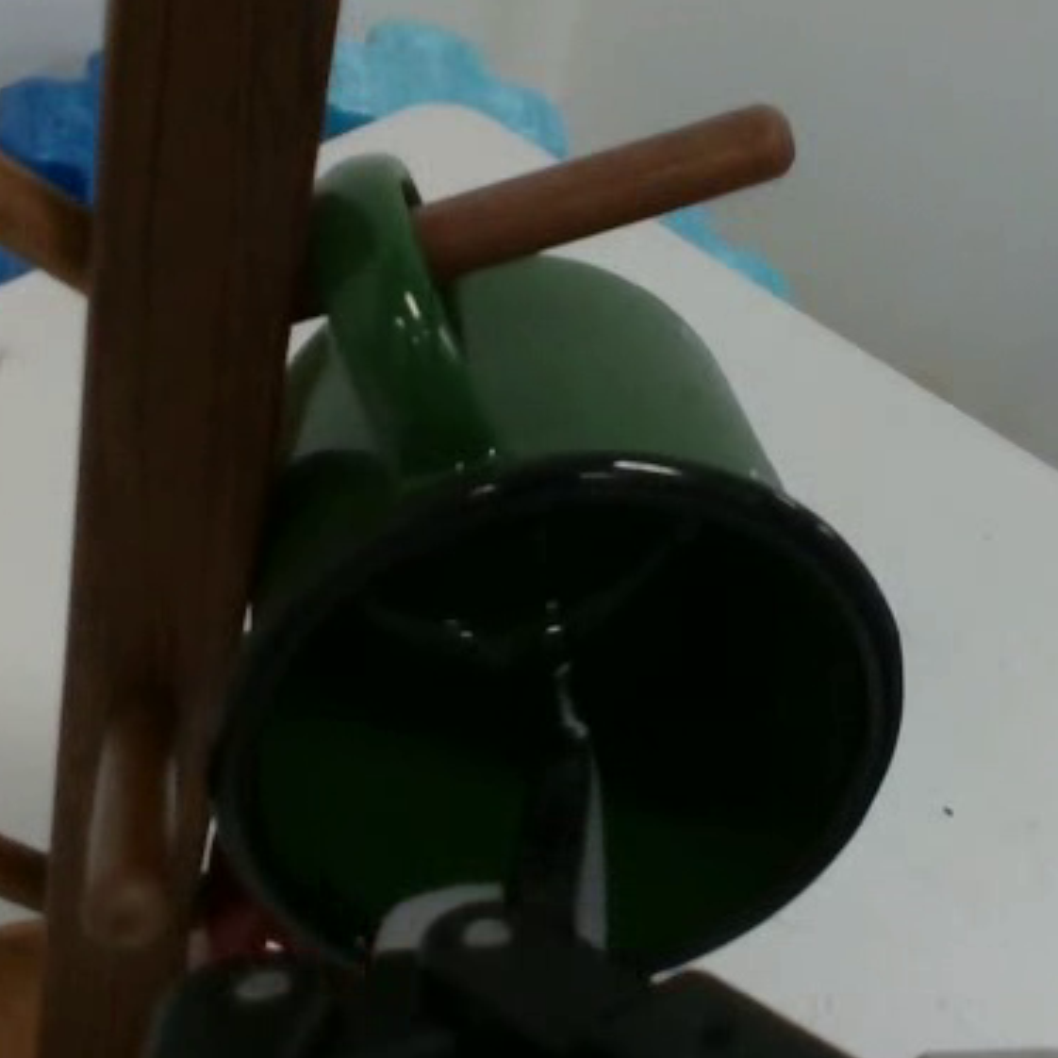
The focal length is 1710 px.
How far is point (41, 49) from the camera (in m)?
0.747
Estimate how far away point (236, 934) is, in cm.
27.8
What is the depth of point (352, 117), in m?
0.797
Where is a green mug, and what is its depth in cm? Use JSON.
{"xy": [527, 499], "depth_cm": 19.1}
